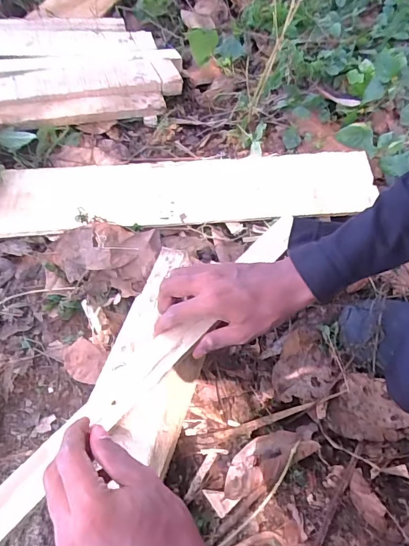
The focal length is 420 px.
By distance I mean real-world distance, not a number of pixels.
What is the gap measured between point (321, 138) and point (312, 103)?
0.223ft

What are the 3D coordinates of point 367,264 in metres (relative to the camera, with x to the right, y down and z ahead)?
(0.150, -0.008, 0.388)

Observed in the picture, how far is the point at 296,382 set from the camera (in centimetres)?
48.7

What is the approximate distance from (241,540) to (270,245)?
305 millimetres

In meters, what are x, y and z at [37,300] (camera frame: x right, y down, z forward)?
(-0.208, 0.034, 0.522)

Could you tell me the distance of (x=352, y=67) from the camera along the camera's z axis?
743 millimetres

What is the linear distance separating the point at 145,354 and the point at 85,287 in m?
0.153

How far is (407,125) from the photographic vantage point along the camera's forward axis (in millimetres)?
641

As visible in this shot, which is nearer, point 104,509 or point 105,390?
point 104,509

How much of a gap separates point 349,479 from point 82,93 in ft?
2.092

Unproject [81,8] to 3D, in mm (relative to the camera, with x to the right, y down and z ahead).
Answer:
(-228, -488, 783)

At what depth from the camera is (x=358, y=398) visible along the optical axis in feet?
1.583

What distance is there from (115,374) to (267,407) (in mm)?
174

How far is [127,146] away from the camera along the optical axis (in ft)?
2.159

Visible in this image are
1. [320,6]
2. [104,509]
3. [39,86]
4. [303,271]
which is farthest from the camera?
[320,6]

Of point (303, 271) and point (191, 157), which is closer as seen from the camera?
point (303, 271)

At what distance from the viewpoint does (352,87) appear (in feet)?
2.446

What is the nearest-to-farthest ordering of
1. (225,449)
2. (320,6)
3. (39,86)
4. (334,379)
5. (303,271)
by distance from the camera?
(303,271)
(225,449)
(334,379)
(39,86)
(320,6)

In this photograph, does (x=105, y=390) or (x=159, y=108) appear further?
(x=159, y=108)

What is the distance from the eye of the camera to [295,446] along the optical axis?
17.16 inches

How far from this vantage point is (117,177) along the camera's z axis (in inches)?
24.24

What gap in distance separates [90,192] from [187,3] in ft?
1.772

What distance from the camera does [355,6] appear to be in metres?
0.844
